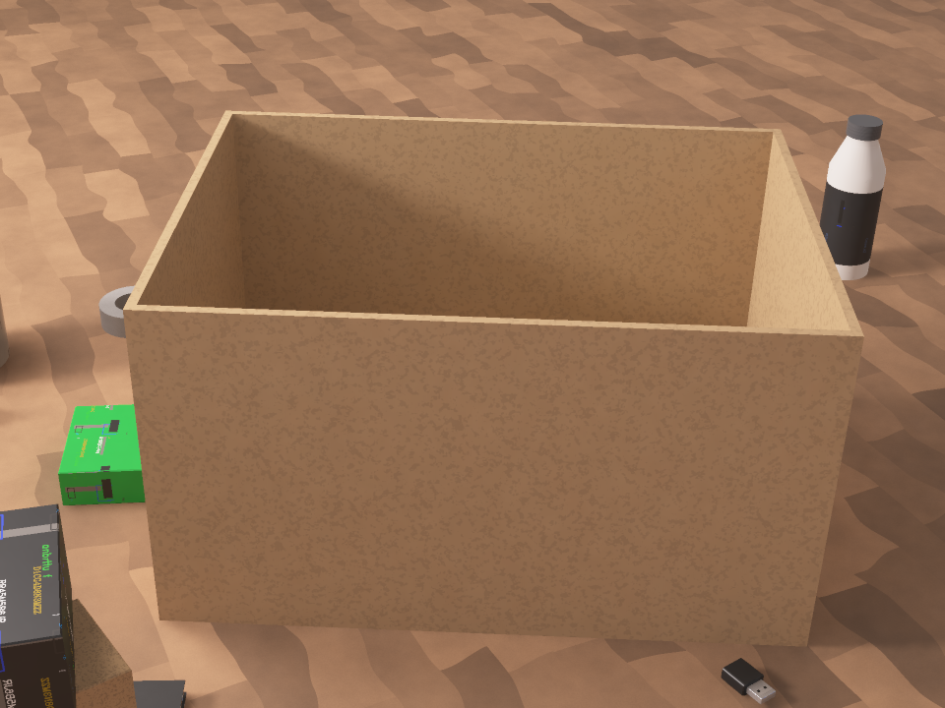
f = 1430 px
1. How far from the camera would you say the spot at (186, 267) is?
89.6 cm.
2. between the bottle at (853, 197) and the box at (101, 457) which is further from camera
The bottle is farther.
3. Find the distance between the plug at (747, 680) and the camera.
83.6 cm.
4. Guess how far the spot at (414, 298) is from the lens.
Around 109.7 cm.
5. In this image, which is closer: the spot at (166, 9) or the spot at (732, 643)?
The spot at (732, 643) is nearer the lens.
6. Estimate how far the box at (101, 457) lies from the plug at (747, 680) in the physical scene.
They're about 45.9 cm apart.
